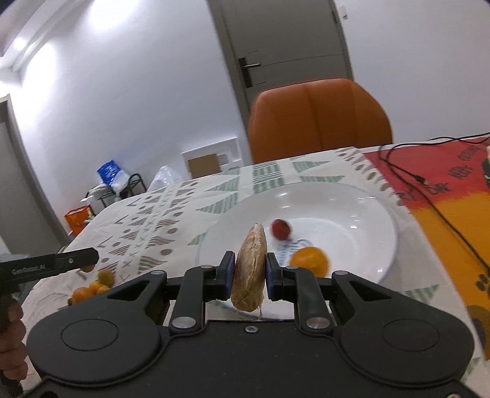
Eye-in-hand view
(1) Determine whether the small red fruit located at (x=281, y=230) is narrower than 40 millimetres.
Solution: yes
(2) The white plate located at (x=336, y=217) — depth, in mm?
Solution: approx. 271 millimetres
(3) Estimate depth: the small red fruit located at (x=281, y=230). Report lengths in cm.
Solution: approx. 26.6 centimetres
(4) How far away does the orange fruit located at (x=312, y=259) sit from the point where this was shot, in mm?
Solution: approx. 196 millimetres
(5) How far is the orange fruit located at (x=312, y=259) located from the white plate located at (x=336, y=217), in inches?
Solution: approx. 3.8 inches
